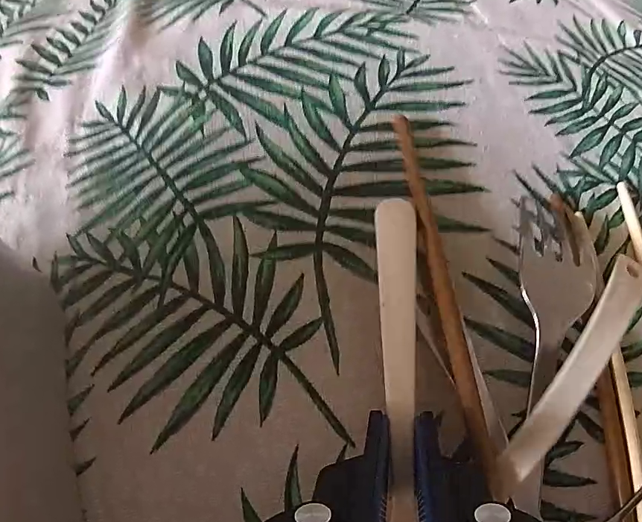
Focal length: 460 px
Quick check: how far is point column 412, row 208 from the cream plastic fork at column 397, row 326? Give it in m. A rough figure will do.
approx 0.04 m

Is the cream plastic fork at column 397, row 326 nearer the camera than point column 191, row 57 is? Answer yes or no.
yes

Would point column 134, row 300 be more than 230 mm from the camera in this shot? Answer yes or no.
no

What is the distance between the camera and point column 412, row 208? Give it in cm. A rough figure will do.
Maybe 15 cm.

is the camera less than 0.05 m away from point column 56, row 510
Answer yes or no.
no

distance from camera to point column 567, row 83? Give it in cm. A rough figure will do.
I'd estimate 20 cm.

